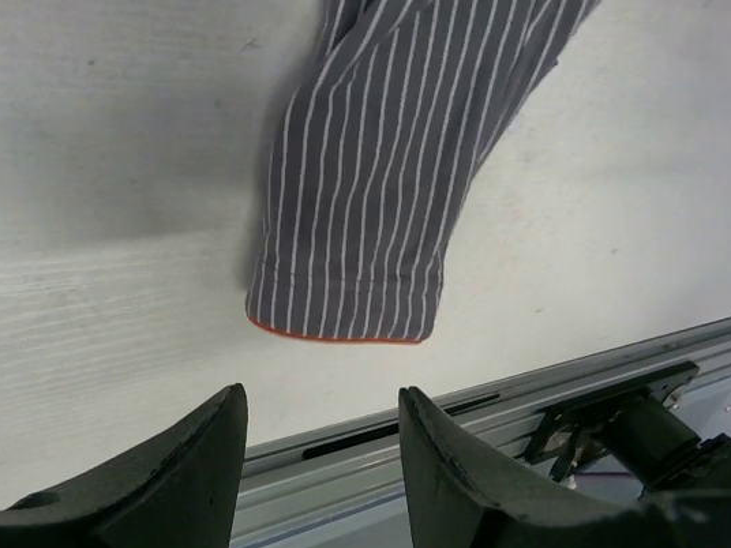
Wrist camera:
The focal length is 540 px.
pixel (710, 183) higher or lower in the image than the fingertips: higher
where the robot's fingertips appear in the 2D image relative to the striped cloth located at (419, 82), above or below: below
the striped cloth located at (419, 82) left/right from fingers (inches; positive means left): -1
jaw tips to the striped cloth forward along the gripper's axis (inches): 4
